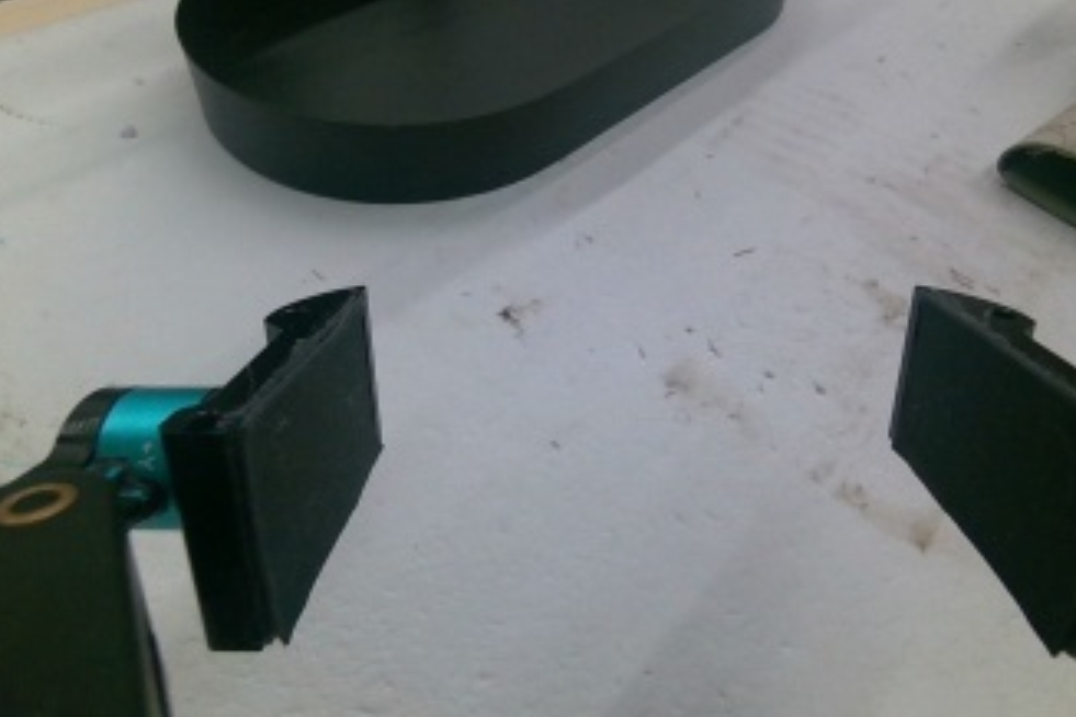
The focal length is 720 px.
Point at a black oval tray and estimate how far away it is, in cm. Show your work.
Location: (416, 60)
Opposite edges: (192, 64), (705, 64)
Apparent span = 705 - 192 = 513 px
True span: about 19.8 cm
Distance from the camera = focal length * true span / apparent span = 720 * 19.8 / 513 = 27.8 cm
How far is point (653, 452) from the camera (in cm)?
17.9
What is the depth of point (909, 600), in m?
0.16
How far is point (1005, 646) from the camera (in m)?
0.15
